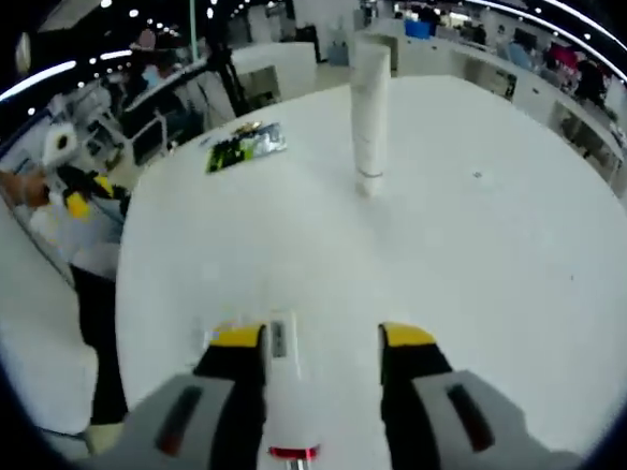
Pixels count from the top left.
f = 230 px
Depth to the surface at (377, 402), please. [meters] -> 0.148 meters, roughly.
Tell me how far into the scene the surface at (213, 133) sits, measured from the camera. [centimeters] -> Approximately 48.3 centimeters.
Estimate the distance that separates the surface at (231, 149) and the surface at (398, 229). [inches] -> Approximately 13.8 inches.
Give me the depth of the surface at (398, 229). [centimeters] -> 24.7 centimeters, roughly.
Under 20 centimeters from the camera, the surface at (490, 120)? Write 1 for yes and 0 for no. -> 0
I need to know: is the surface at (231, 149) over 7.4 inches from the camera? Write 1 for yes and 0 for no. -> 1
